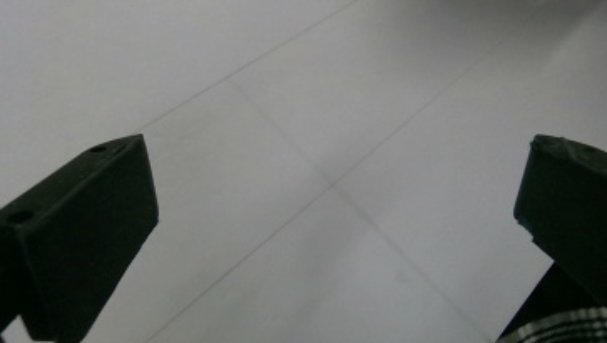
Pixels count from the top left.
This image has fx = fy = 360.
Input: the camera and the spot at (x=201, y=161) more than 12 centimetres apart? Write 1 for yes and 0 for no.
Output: 1
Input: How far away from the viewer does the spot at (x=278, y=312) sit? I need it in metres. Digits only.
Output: 0.161
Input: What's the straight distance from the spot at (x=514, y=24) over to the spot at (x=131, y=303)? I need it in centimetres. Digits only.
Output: 30.2
